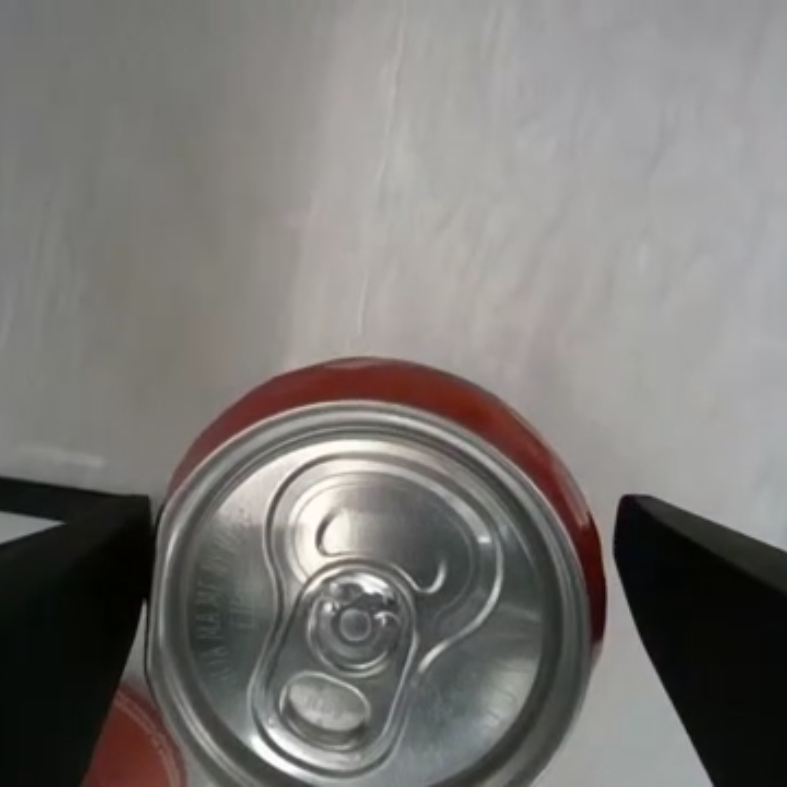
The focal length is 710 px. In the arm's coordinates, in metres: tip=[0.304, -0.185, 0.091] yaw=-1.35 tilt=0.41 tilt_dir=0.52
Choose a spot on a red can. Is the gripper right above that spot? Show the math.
Red can: at (372, 591)
Where the gripper would land: (378, 524)
Gap right in the image: about 0.001 m
Gap up in the image: about -0.006 m
Image right, in the arm's axes = (cos(yaw), sin(yaw)) = (cos(-1.35), sin(-1.35)) = (0.219, -0.976)
Image up, in the arm's axes = (-sin(yaw), cos(yaw)) = (0.976, 0.219)
Move = gap right * image right + gap up * image up = 0.001 * (0.219, -0.976) + (-0.006) * (0.976, 0.219) = (-0.006, -0.002) m
Target = tip + move = (0.304, -0.185) + (-0.006, -0.002) = (0.298, -0.187) m
Distance to move = sqrt((-0.006)^2 + (-0.002)^2) = 0.006 m
Lined up (within 0.02 m)? 0.006 < 0.02, so yes
